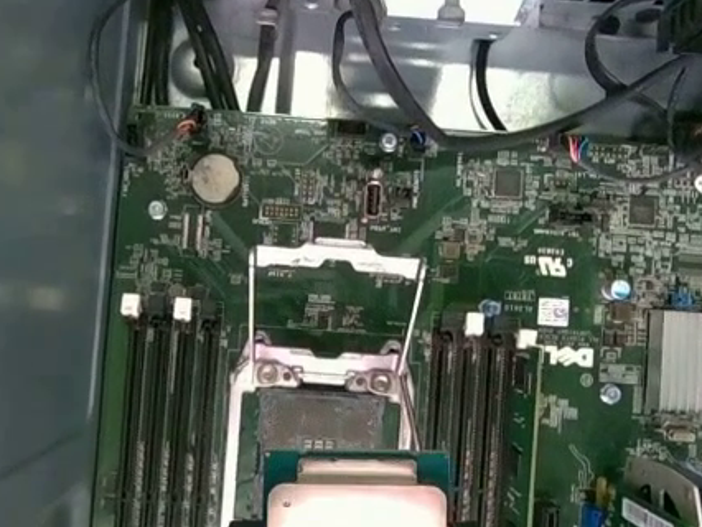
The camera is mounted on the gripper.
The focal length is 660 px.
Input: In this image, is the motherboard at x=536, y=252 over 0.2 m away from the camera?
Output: yes
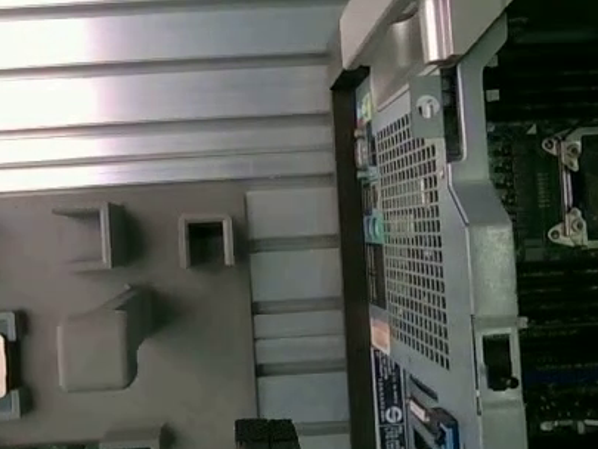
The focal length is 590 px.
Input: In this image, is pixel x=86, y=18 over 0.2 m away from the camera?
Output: yes
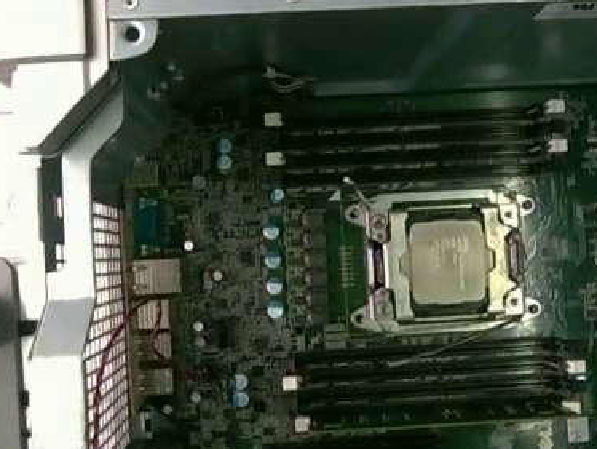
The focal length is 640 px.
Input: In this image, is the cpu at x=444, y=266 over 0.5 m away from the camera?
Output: no
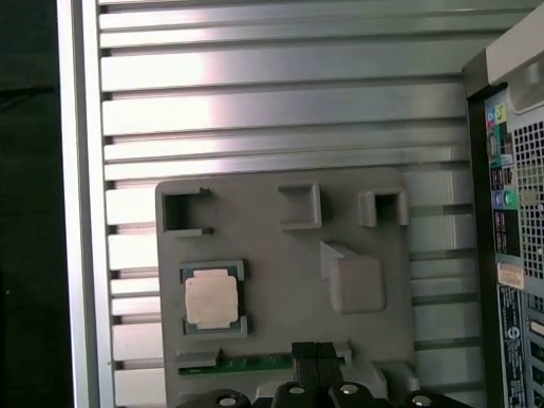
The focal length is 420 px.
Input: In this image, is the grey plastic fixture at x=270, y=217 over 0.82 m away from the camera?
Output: no
